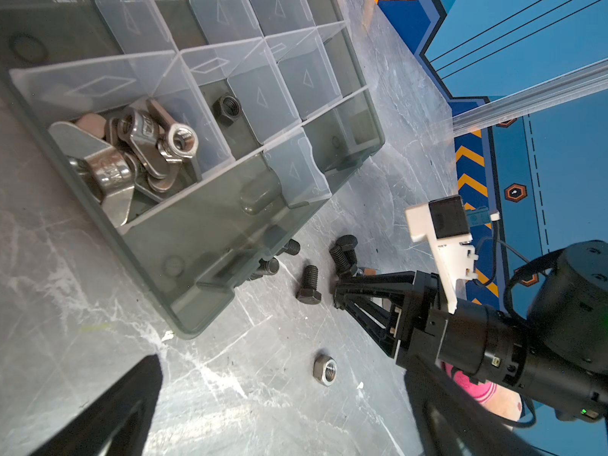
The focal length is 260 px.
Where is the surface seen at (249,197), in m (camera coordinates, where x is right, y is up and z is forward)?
(-0.050, 0.025, 0.225)

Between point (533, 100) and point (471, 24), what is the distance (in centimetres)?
30.4

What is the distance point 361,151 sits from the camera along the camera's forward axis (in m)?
0.319

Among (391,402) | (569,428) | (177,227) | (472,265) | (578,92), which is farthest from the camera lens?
(578,92)

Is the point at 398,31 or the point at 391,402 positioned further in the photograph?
the point at 398,31

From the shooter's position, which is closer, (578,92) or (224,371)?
(224,371)

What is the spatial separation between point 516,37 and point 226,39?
25.01 inches

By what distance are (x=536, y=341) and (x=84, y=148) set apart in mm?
326

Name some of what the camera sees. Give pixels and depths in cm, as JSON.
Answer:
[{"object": "black nut", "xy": [227, 108], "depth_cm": 20.6}, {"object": "silver nut", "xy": [325, 369], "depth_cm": 26.4}, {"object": "smoky-grey organizer box", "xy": [206, 229], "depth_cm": 19.4}]

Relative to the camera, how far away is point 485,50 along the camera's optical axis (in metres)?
0.570

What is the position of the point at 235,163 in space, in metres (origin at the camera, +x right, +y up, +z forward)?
(-0.042, 0.036, 0.151)

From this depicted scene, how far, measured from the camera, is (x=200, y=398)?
0.600 feet

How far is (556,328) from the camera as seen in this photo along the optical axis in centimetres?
19.4

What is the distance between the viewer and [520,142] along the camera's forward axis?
2.314 ft

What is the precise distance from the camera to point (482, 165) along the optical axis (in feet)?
2.466

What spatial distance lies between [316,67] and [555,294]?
252 millimetres

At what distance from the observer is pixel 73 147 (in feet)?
0.388

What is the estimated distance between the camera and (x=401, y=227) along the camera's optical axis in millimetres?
447
